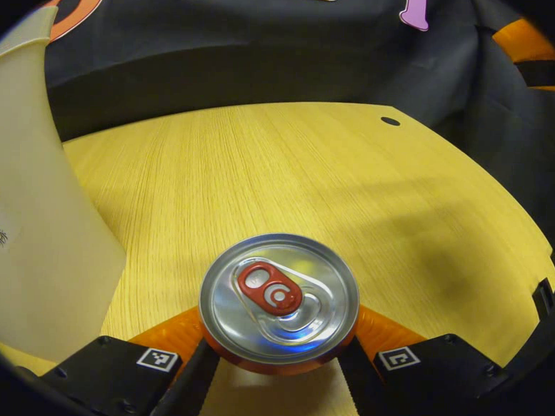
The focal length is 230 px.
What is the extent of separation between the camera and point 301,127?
40.0 centimetres

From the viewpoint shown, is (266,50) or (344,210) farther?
(266,50)

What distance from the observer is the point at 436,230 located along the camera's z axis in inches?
9.30

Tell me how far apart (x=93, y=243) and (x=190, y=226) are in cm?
10.6

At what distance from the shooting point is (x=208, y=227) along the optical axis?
228 millimetres

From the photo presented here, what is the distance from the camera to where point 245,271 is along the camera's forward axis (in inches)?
3.89

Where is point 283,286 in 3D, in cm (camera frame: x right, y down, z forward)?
(0.2, 3.9, 9.4)

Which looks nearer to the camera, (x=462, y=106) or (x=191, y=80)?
(x=191, y=80)

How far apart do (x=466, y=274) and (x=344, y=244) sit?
6.42 inches

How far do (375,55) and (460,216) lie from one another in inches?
18.77

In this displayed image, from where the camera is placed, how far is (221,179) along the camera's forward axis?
28.4 centimetres

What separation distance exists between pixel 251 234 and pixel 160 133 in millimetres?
310

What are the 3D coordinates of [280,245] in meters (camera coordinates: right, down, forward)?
(0.001, 0.021, 0.108)

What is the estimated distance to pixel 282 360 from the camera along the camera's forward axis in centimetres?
7.7

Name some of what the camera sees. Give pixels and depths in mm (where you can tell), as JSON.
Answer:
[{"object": "pop can", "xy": [278, 299], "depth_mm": 91}, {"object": "white garbage bin", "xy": [19, 232]}]

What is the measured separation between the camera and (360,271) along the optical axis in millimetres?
198

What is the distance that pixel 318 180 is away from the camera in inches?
11.44

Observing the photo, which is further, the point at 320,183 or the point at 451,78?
the point at 451,78
